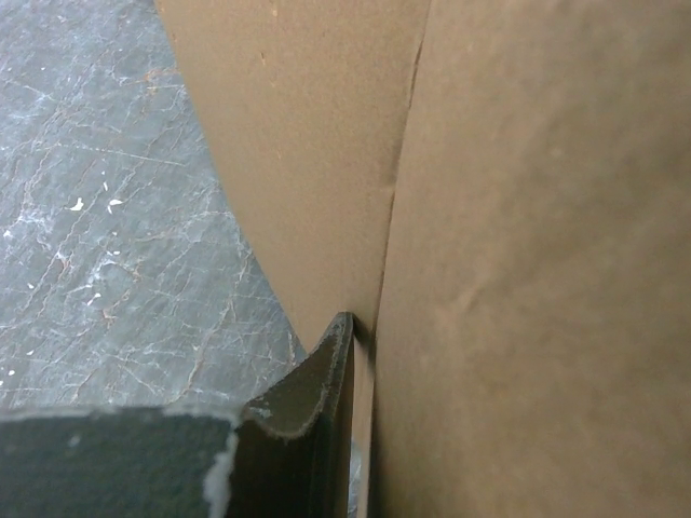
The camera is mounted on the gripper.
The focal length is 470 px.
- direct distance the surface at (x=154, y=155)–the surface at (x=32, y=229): 9.5 centimetres
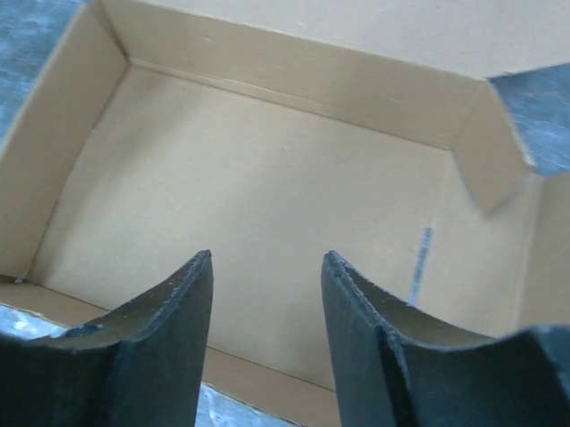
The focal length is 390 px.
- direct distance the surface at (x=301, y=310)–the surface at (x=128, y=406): 19.5 centimetres
